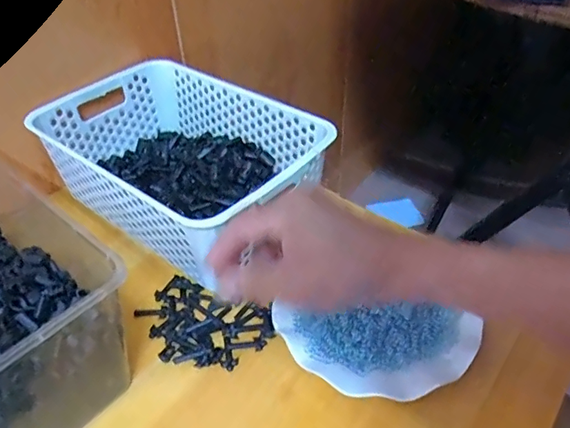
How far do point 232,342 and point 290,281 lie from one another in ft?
0.549

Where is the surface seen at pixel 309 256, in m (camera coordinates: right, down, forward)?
(0.015, 0.027, 0.312)

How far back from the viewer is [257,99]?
0.582 metres

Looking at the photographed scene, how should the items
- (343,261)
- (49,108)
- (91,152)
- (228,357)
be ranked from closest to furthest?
(343,261), (228,357), (49,108), (91,152)

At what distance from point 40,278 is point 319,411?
258mm

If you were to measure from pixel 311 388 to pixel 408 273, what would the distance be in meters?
0.167

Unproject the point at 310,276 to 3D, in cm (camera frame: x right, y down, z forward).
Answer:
(1.6, 4.0, 31.6)

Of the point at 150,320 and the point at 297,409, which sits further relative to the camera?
the point at 150,320

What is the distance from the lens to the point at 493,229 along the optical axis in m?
1.002

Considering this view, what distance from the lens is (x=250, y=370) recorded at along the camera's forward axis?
437 mm

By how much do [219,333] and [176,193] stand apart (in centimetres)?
19.8

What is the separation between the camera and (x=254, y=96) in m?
0.583

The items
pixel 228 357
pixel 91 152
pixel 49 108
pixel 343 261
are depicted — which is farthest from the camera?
pixel 91 152

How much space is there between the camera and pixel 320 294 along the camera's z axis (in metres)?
0.319

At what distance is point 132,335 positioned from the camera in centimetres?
46.9

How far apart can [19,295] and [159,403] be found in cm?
14.6

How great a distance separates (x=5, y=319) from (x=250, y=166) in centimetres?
30.0

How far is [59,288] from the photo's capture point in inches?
16.24

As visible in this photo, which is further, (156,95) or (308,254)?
(156,95)

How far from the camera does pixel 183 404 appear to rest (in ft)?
1.370

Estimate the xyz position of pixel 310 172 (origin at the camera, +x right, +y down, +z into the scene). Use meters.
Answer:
(0.027, -0.043, 0.524)

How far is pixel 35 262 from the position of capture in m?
0.440
